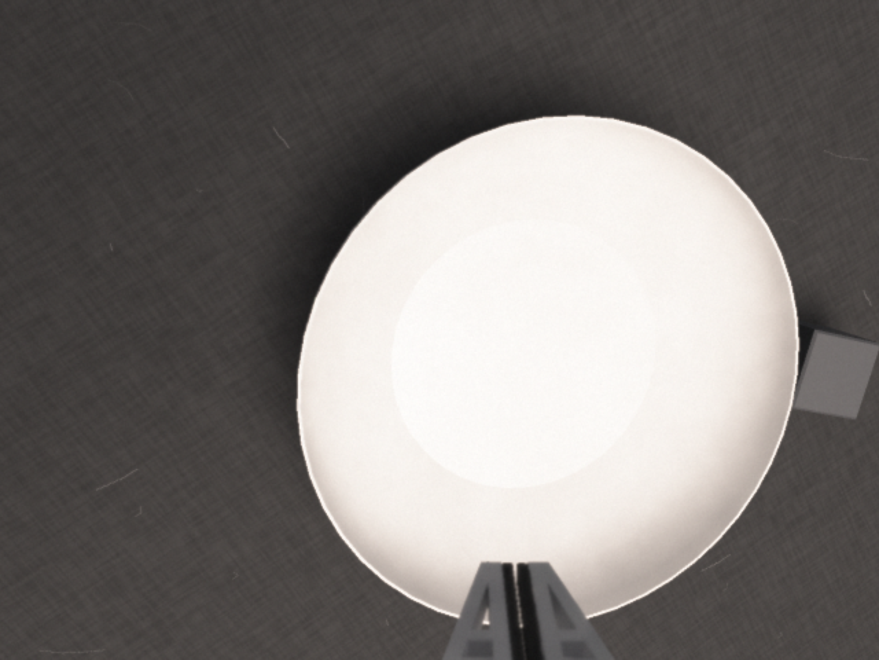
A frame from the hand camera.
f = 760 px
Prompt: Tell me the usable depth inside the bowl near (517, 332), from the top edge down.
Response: roughly 4.7 centimetres

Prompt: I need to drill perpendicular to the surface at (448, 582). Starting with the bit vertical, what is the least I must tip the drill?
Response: roughly 64°

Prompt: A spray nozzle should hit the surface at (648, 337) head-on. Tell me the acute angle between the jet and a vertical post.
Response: roughly 1°

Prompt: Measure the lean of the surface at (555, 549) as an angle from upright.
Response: roughly 48°

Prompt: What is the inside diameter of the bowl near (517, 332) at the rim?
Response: roughly 20.3 centimetres

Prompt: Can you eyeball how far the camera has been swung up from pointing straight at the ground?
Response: roughly 18°

